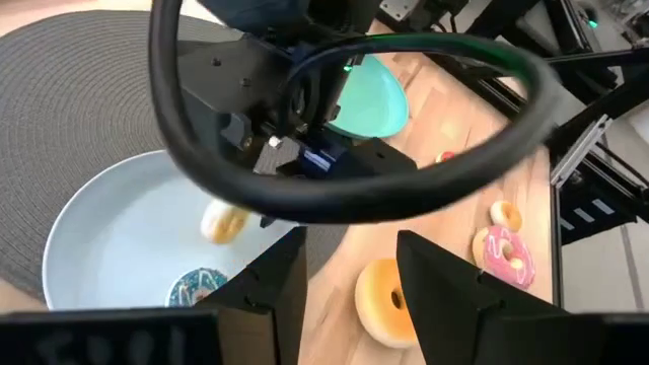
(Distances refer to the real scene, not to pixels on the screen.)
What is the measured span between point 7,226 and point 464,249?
1.453ft

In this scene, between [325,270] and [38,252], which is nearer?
[38,252]

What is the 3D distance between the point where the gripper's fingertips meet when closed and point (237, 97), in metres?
0.083

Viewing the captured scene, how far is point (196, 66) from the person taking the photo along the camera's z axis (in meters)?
0.150

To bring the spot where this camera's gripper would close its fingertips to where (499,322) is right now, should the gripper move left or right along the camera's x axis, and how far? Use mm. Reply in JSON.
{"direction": "right", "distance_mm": 20}

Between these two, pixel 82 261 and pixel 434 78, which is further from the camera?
pixel 434 78

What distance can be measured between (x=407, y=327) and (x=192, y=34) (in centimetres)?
41.0

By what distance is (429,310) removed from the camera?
0.082 m

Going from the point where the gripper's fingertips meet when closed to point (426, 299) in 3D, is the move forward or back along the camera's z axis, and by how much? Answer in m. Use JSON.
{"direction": "back", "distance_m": 0.026}

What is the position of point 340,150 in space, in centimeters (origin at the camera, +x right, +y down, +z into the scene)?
(0.7, -2.0, 18.9)

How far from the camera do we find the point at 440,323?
0.253 feet

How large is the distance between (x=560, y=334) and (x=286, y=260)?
5.5 cm

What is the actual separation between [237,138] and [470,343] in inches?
4.52

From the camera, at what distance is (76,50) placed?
1.072 ft

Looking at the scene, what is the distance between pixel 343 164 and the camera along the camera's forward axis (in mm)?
184

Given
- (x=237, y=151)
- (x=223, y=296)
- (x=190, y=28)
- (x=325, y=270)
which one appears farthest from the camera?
(x=190, y=28)

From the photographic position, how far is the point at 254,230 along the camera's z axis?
11.98 inches

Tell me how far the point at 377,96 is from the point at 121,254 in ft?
1.257

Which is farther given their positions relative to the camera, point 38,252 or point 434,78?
point 434,78

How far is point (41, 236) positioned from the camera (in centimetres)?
23.8

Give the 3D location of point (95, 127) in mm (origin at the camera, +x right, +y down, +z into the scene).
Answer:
(-211, -53, 296)

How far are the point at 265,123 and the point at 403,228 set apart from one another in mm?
277

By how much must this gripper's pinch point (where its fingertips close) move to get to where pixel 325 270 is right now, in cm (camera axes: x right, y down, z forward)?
(-1.2, 6.3, 20.9)

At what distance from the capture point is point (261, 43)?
6.72 inches

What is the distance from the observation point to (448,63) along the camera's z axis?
0.629 meters

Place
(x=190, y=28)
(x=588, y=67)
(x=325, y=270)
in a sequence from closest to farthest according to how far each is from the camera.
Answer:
(x=325, y=270) < (x=190, y=28) < (x=588, y=67)

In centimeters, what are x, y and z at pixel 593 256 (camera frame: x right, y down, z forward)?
(151.3, 40.2, 184.4)
